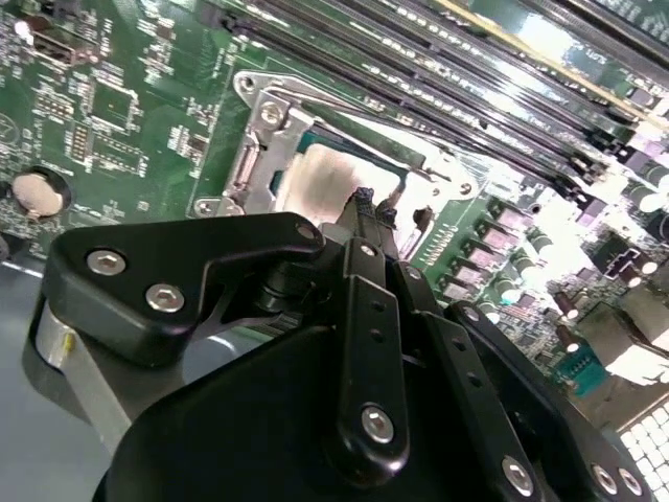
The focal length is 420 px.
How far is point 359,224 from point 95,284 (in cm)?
8.9

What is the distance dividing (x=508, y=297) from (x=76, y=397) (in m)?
0.168

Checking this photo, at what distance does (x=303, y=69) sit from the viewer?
5.75 inches

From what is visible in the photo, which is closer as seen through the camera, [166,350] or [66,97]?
[166,350]

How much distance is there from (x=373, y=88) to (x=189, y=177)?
0.082 metres

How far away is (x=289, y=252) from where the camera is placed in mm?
104

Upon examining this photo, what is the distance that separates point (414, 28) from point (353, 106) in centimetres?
3.2

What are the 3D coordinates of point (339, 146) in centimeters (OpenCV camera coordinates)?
(0.2, -3.8, 15.6)

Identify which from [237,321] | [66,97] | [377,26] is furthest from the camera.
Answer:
[66,97]

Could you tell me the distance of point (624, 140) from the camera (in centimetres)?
14.3

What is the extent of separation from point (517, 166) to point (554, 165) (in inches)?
0.56

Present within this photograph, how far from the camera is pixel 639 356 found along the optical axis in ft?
0.569

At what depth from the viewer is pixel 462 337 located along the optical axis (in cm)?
9.7

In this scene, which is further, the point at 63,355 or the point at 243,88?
the point at 243,88

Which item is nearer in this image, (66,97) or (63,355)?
(63,355)

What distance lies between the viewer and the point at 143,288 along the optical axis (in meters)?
0.071

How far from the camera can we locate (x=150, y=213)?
18.2cm

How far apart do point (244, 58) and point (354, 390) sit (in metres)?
0.126

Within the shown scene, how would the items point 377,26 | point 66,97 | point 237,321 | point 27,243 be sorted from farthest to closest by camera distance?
point 27,243 > point 66,97 > point 377,26 > point 237,321

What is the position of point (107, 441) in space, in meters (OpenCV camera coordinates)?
(-0.037, 0.032, 0.067)

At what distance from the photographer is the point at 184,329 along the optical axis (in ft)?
0.227

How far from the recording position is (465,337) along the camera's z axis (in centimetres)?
9.8

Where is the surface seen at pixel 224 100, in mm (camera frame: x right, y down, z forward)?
(-41, -55, 155)
